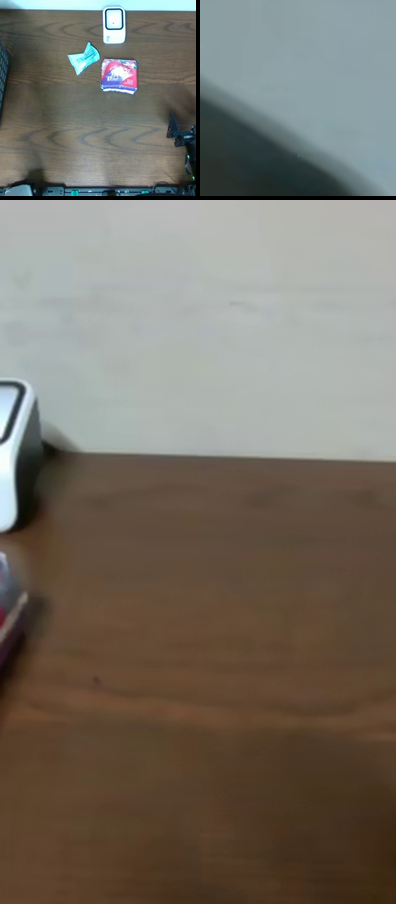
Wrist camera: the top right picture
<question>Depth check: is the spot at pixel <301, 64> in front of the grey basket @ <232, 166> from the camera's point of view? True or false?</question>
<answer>false</answer>
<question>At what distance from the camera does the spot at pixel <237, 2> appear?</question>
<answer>49.3 centimeters or so.</answer>
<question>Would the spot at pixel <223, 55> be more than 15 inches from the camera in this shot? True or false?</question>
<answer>true</answer>
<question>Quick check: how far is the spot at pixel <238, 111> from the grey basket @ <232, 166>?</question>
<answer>The distance is about 21.7 centimeters.</answer>
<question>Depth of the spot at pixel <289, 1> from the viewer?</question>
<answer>Approximately 46.7 centimeters.</answer>
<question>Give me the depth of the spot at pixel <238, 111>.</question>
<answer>Roughly 55.7 centimeters.</answer>
